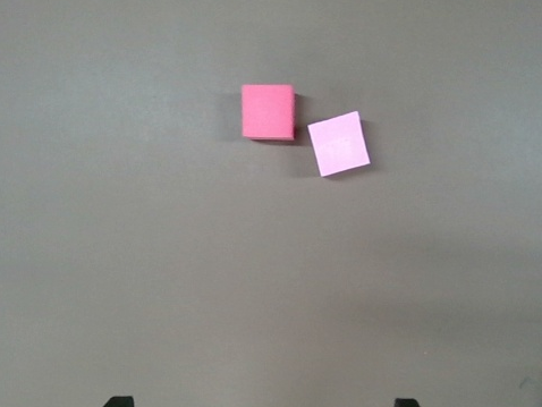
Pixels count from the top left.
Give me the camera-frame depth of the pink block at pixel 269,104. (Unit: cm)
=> 51.8 cm
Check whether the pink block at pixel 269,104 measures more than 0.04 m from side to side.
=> Yes
